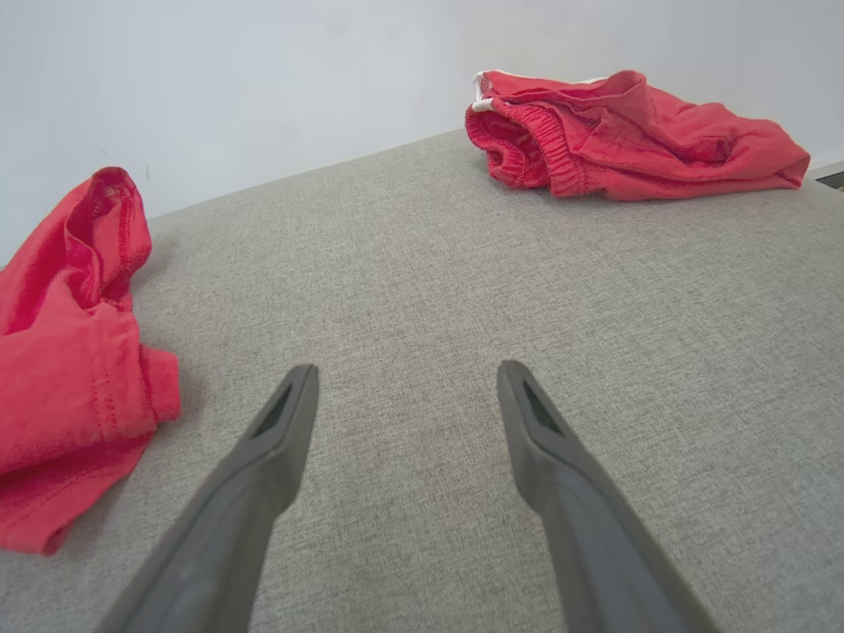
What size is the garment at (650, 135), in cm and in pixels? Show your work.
Real span: about 18.4 cm
Edges: (469, 135), (787, 135)
Span in the image = 787 - 469 = 318 px
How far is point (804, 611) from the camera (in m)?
0.112
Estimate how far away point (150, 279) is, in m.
0.274
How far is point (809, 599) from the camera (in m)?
0.114
